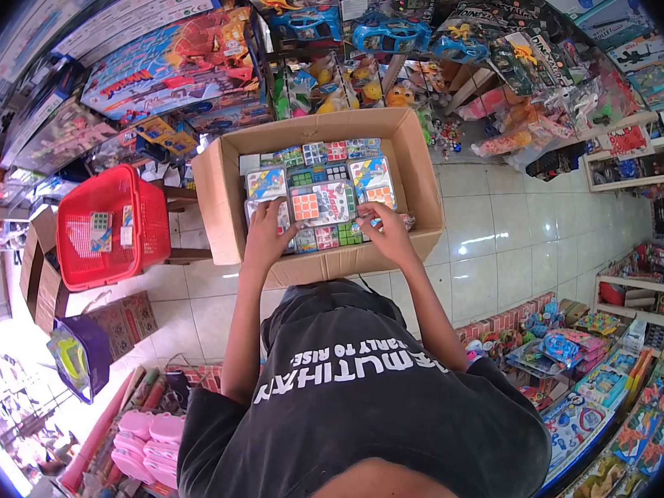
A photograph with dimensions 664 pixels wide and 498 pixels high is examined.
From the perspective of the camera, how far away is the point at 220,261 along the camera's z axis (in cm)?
58.7

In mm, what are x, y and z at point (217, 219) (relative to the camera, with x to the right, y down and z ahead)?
(-262, -68, 546)

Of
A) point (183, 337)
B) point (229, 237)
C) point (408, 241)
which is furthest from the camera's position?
point (183, 337)

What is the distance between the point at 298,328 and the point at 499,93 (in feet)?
4.30

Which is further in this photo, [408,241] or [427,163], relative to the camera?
[427,163]

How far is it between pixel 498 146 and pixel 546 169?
1.923 ft

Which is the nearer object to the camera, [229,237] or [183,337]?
[229,237]

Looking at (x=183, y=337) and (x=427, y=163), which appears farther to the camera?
(x=183, y=337)

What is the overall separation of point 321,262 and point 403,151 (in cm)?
39.0

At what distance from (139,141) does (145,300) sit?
110.5cm

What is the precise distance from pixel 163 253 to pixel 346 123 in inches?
25.55

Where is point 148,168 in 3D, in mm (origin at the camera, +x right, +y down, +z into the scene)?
(-1012, -446, 1097)

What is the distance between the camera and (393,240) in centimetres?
44.3

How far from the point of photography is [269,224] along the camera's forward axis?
1.433ft

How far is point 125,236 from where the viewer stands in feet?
2.00

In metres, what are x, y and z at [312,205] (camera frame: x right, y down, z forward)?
(-0.042, -0.095, 0.551)

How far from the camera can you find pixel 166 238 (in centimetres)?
66.3

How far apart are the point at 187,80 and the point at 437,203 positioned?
2.033 ft

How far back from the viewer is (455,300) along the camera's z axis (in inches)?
57.61

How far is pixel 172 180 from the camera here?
1.15 m

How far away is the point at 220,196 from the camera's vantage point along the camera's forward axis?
0.52m

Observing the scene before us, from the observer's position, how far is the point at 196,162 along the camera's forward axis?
0.56m

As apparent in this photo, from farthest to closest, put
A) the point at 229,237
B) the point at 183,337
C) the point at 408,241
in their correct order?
the point at 183,337, the point at 229,237, the point at 408,241
